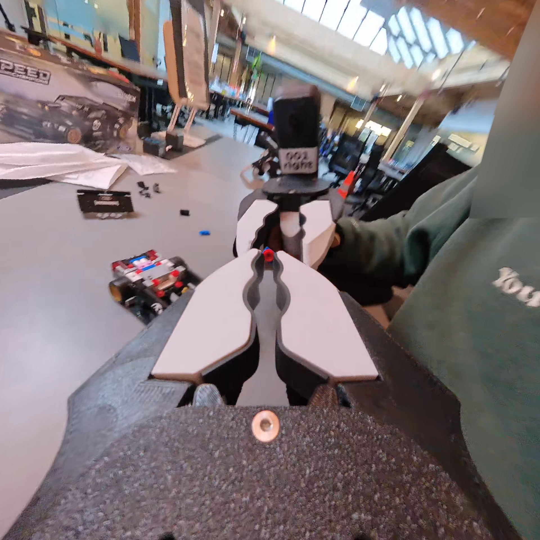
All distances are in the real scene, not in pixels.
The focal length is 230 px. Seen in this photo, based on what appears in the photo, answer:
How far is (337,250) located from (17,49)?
565 mm

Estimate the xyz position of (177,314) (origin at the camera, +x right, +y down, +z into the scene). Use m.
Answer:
(-0.034, 0.016, 0.082)

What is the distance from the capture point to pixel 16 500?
11.7 centimetres

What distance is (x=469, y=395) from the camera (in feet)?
0.647

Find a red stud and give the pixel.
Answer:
(267,254)

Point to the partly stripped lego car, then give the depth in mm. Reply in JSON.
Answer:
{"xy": [152, 282], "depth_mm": 228}

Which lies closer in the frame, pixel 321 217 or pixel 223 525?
pixel 223 525

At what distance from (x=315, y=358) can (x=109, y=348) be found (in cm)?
19.7

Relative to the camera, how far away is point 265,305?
0.296m

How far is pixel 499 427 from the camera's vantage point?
0.175 meters

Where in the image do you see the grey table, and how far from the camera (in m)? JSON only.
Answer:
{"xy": [58, 336], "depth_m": 0.185}

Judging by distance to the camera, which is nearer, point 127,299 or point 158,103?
point 127,299

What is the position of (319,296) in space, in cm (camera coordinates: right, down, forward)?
(2.0, 1.1, 9.2)

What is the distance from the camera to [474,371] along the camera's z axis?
0.200m

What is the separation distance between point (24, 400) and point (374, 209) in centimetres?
101.8

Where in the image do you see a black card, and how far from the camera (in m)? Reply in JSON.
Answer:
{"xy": [104, 201], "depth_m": 0.322}

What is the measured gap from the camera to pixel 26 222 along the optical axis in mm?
271

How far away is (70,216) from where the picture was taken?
0.306 m

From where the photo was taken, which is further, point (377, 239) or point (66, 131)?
point (66, 131)

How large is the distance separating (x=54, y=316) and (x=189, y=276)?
0.118 metres

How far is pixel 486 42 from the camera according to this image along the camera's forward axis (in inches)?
137.24
